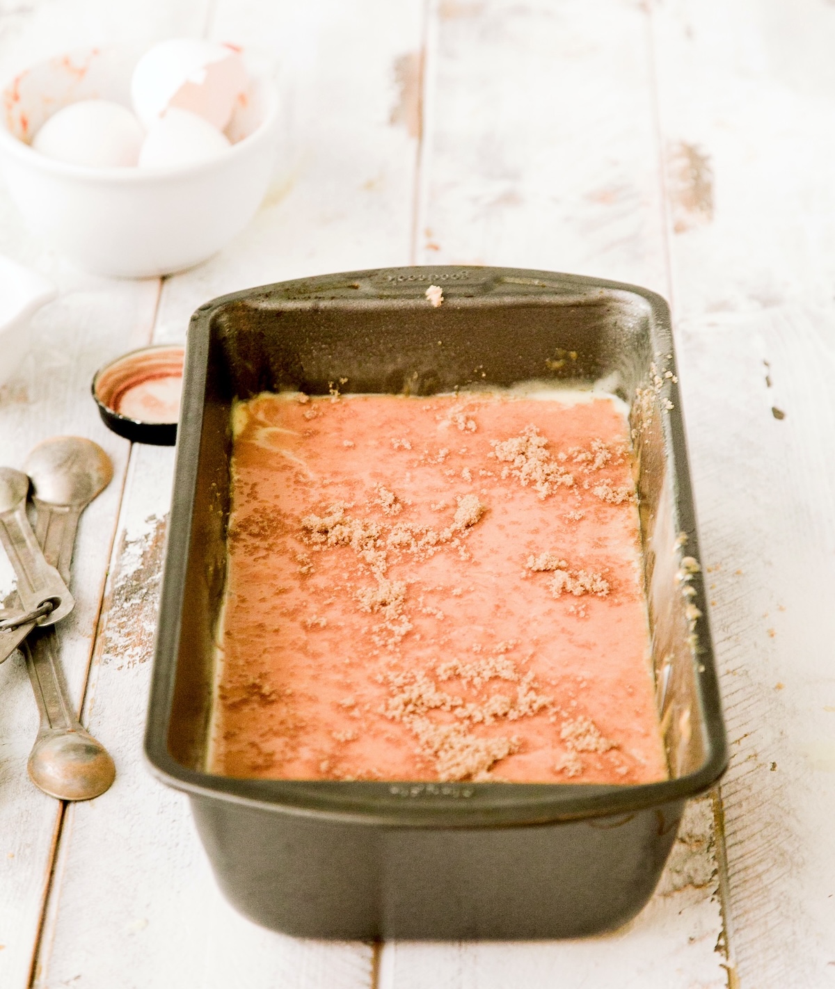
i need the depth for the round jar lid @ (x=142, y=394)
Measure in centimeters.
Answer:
Roughly 57.3 cm.
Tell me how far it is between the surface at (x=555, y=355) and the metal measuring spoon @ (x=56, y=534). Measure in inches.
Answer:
Best guess: 6.4 in.
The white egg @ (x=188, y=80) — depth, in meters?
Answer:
Around 0.602 m.
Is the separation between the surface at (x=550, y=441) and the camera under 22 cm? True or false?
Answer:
false
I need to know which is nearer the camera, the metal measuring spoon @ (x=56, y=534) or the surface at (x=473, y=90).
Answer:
The metal measuring spoon @ (x=56, y=534) is nearer.
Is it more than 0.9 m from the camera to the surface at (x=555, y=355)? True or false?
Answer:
false
